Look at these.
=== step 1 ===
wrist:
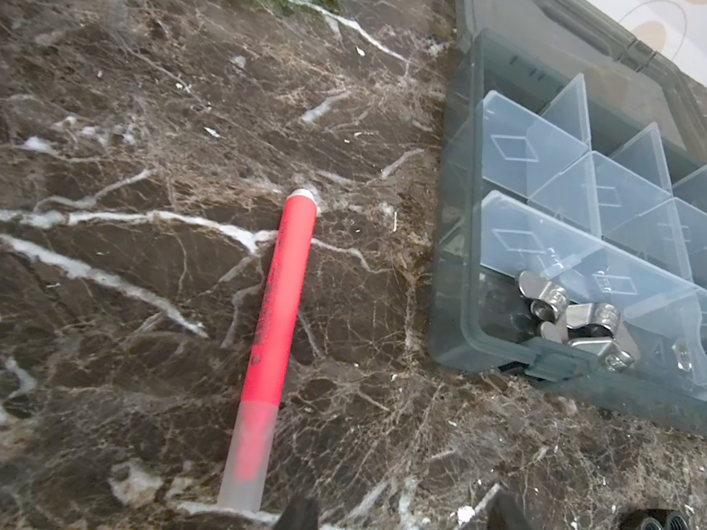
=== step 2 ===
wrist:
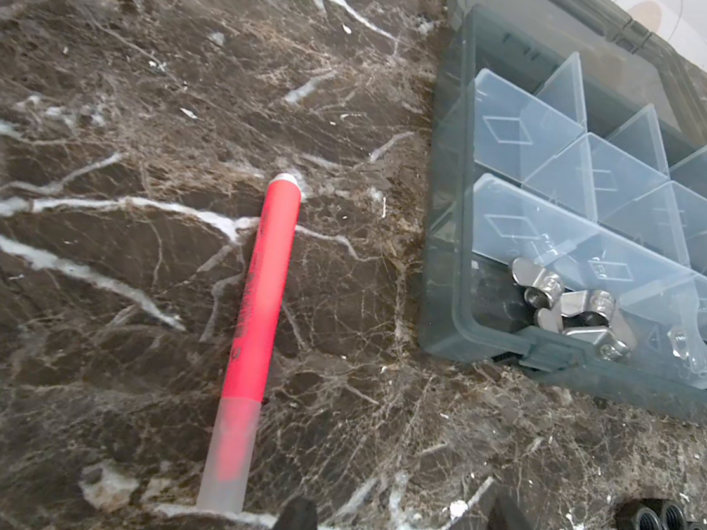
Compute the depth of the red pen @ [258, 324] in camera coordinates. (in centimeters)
approximately 17.6cm
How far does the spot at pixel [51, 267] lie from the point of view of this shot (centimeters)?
approximately 17.2cm
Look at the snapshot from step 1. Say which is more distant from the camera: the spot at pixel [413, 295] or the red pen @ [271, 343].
the spot at pixel [413, 295]
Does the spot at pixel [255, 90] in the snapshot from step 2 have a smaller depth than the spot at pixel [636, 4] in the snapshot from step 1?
yep
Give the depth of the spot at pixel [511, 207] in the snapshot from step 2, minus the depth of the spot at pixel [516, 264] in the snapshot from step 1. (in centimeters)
-4.1cm
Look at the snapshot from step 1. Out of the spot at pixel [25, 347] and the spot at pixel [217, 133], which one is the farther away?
the spot at pixel [217, 133]
